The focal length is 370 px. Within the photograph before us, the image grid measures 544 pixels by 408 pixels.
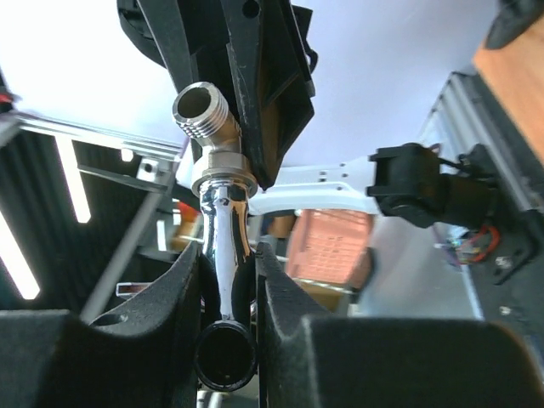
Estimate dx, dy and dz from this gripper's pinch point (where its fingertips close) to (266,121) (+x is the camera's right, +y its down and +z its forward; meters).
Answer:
(0.013, -0.054, 0.007)

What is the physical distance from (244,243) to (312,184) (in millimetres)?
363

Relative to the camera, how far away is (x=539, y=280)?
372mm

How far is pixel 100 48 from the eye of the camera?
27.61 inches

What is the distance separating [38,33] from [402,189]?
0.746 m

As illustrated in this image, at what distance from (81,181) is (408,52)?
3.510 m

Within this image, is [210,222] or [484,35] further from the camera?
[484,35]

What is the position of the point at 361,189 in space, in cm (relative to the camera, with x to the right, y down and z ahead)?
(10.8, -1.8, 45.3)

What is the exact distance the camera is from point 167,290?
0.298 ft

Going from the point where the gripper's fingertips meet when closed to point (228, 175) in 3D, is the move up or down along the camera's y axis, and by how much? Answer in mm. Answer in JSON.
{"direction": "up", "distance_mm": 29}

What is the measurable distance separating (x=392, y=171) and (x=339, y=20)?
1.091ft

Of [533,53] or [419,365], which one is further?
[533,53]

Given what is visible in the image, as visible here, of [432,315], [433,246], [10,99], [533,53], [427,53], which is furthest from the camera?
[10,99]

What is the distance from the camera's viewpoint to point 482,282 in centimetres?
45.1

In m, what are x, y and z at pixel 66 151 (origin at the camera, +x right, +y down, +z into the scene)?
(-1.848, -0.471, 3.160)

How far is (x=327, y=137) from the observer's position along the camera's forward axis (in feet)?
2.604

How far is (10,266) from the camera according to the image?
281.9 centimetres

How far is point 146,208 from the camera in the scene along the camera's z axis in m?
4.580

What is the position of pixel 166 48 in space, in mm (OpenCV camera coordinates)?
(-51, -75, 172)

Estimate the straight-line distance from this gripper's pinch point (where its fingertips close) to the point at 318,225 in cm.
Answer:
79.6

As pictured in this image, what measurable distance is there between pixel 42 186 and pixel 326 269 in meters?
2.948

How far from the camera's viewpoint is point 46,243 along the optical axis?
3.253 metres

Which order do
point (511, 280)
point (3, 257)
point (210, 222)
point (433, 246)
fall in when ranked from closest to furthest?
point (210, 222)
point (511, 280)
point (433, 246)
point (3, 257)

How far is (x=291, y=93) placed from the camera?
0.192 m

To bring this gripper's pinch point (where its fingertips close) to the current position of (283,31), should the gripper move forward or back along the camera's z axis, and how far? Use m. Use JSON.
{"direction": "forward", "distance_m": 0.033}

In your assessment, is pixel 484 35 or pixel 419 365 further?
pixel 484 35

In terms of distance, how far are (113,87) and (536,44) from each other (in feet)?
2.390
